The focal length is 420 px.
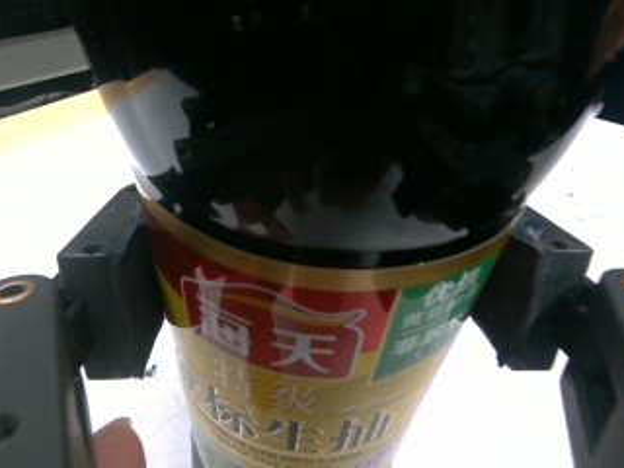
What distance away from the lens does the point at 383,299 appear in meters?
0.06

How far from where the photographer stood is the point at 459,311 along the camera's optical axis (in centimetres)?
7.4

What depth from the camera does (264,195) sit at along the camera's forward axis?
5.2 centimetres

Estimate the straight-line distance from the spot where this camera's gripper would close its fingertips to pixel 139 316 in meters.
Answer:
0.05

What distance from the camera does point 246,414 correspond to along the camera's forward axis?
8.0 centimetres

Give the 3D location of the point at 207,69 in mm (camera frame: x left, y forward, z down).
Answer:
(11, 43, -17)

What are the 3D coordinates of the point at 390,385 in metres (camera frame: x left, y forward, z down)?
(-0.014, 0.077, 0.027)

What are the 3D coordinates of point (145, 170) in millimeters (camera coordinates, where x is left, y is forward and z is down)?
(24, 59, -9)

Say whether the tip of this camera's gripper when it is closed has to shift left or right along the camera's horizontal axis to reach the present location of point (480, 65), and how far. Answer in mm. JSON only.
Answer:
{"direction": "right", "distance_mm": 19}

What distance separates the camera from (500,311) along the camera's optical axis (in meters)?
0.09

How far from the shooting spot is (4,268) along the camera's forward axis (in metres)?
0.23

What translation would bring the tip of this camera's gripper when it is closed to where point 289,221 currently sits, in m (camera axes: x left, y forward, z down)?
(0.001, -0.054, 0.003)

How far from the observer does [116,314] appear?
0.07 m

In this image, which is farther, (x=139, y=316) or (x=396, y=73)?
(x=139, y=316)

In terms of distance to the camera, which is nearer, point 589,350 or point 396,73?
point 396,73

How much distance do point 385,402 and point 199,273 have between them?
4.3 centimetres

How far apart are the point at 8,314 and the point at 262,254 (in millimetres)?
43

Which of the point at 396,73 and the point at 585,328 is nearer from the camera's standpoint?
the point at 396,73

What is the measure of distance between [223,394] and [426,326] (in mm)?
40

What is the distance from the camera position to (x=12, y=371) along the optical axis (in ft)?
0.18

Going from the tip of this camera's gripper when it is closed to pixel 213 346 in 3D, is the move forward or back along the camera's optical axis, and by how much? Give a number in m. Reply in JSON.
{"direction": "back", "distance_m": 0.035}

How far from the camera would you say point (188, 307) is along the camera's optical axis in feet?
0.23

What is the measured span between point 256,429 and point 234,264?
4.2 centimetres

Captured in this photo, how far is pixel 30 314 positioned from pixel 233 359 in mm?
33
